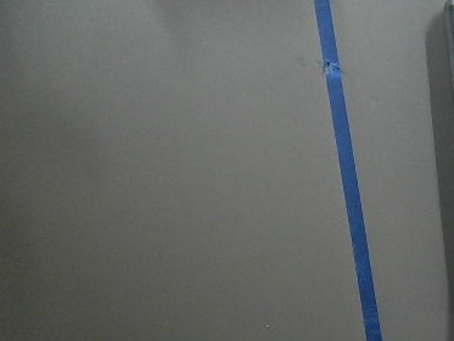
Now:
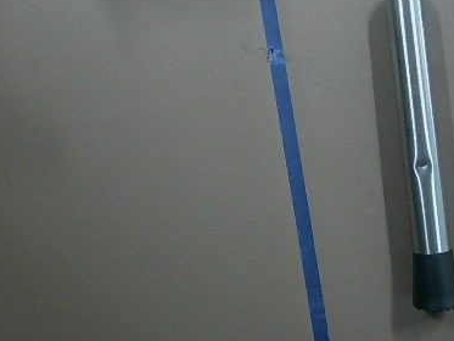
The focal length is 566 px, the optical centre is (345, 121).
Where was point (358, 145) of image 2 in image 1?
[414, 160]
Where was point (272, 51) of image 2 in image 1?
[328, 64]
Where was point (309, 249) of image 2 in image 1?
[365, 264]
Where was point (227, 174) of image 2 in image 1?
[282, 188]
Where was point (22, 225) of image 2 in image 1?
[83, 236]
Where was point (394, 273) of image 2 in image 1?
[451, 290]
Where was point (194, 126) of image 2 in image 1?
[250, 139]
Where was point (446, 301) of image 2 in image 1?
out of view
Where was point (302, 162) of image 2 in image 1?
[358, 176]
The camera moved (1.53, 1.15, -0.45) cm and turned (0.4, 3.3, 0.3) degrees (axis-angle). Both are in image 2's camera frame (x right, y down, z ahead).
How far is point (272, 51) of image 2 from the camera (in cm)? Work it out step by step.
In image 1: (328, 64)
Lens distortion: small
With the camera's turn undone = (328, 64) rotated by (-0.4, -3.3, -0.3) degrees = (295, 68)
Parallax in x = 295 - 272 = 23 px
Pixels from centre = 295 - 345 = -50 px
Depth = (focal length · move right - pixels from centre · move ahead) / parallax = (566 · 1.53 - (-50) · (-0.45)) / 23 = (865.98 - 22.5) / 23 = 843.48 / 23 = 36.7 cm
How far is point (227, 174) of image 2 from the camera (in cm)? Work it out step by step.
In image 1: (282, 188)
Lens distortion: small
With the camera's turn undone = (282, 188) rotated by (-0.4, -3.3, -0.3) degrees = (249, 193)
Parallax in x = 249 - 227 = 22 px
Pixels from centre = 249 - 345 = -96 px
Depth = (focal length · move right - pixels from centre · move ahead) / parallax = (566 · 1.53 - (-96) · (-0.45)) / 22 = (865.98 - 43.2) / 22 = 822.78 / 22 = 37.4 cm
